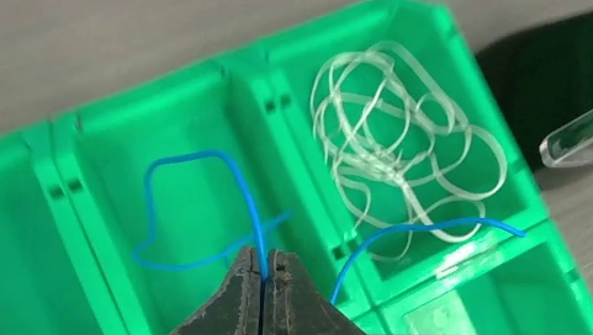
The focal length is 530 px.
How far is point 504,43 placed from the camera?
39.1cm

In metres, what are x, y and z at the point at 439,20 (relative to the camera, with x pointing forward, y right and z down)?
(0.327, 0.086, -0.088)

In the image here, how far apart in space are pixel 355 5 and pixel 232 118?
0.11 m

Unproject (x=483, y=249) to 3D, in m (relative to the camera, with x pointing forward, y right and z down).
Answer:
(0.301, 0.106, 0.047)

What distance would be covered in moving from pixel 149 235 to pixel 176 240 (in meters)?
0.02

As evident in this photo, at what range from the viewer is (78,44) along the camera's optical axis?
0.36 metres

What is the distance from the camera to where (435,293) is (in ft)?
0.96

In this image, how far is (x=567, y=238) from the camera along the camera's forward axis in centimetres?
40.1

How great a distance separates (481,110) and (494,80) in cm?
9.4

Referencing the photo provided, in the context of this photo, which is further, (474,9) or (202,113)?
(474,9)

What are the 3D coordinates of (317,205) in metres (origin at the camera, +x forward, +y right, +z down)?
(0.290, 0.011, 0.021)

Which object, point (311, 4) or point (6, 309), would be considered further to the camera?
point (311, 4)

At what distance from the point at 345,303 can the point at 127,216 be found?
0.513 ft

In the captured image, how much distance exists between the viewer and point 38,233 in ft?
1.09

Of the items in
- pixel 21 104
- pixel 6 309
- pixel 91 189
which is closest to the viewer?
pixel 91 189

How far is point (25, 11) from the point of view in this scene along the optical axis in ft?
1.19

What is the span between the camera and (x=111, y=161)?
34.5 centimetres

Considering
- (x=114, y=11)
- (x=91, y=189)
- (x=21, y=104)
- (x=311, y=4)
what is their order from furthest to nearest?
(x=311, y=4) > (x=114, y=11) > (x=21, y=104) > (x=91, y=189)

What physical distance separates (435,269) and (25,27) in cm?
30.9

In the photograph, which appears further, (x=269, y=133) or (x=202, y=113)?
(x=202, y=113)

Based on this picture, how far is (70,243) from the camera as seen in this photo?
263 millimetres

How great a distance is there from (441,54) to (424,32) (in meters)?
0.02

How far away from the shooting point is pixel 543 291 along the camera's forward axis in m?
0.33
